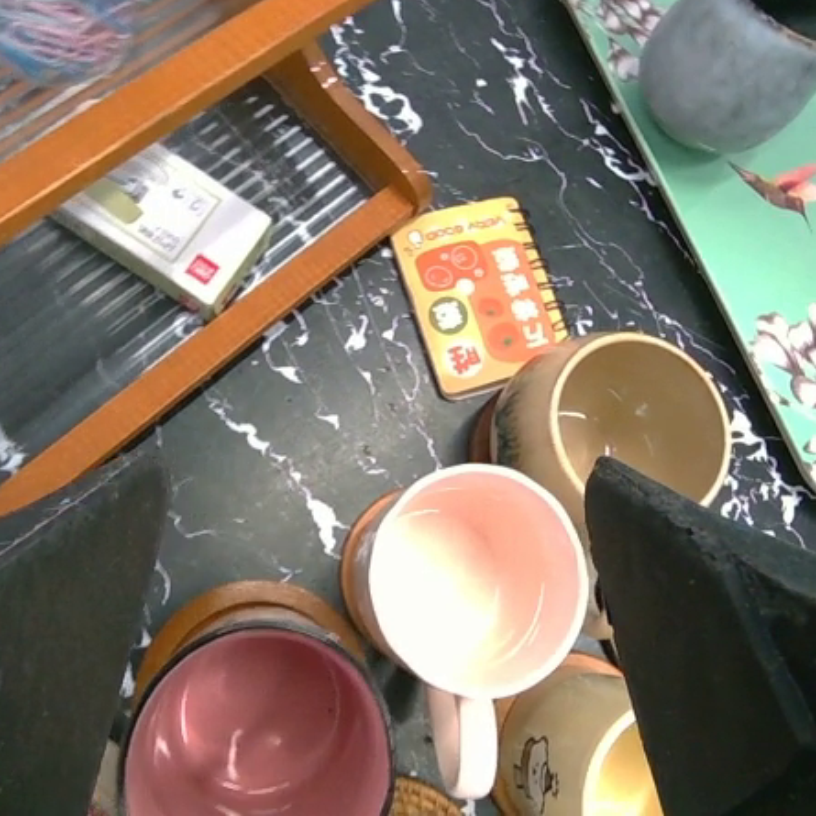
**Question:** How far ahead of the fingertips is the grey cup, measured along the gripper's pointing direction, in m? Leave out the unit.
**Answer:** 0.293

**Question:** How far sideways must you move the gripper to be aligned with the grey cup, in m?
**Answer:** right 0.188

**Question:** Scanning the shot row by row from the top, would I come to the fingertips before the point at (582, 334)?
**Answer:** no

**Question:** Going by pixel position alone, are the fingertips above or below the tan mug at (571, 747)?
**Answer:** above

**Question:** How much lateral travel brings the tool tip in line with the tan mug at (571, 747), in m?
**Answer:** right 0.076

